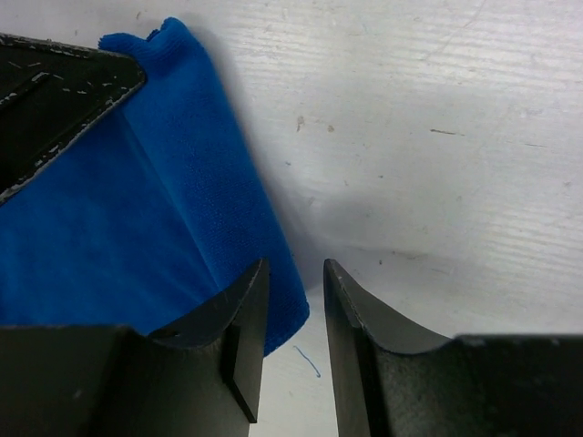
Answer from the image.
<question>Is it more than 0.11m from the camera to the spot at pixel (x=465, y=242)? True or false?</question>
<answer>true</answer>
